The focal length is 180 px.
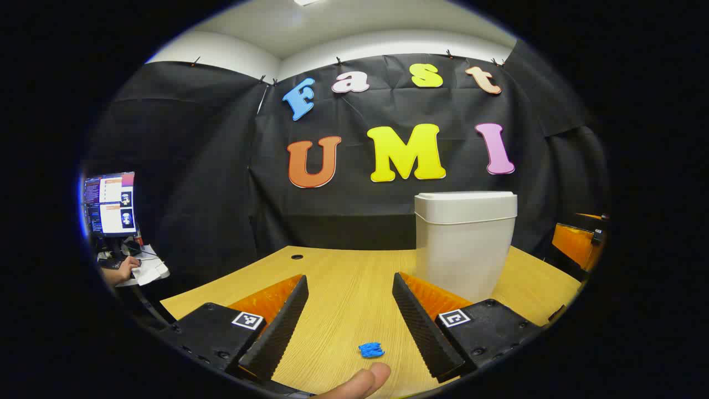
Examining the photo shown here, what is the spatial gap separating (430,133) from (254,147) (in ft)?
2.962

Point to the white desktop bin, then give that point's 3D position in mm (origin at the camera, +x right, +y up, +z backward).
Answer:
(465, 244), at (188, -75, -242)

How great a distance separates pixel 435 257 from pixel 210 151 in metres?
0.975

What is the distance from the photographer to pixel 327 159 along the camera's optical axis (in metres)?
0.806

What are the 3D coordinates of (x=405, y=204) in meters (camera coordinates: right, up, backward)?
(0.224, -0.002, -0.718)

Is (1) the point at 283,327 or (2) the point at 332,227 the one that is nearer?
(1) the point at 283,327

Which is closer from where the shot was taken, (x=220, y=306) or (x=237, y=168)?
(x=220, y=306)

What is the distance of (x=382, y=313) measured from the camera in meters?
0.297

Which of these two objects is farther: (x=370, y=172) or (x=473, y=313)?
(x=370, y=172)

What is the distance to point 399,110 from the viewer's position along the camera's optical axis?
28.30 inches

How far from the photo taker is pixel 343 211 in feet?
2.564

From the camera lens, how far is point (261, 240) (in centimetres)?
83.4

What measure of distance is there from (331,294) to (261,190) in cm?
69.5

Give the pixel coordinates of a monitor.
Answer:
[111, 202]

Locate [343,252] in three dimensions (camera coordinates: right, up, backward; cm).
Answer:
(-3.4, -23.9, -73.9)

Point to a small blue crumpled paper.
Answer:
[371, 349]

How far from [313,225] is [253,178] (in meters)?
0.438

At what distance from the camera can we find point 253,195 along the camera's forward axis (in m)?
0.830

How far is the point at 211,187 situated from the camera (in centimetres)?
63.8

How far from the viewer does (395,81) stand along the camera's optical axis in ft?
2.354

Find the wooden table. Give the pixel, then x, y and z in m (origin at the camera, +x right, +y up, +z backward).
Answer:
(338,266), at (-0.047, -0.247, -0.581)
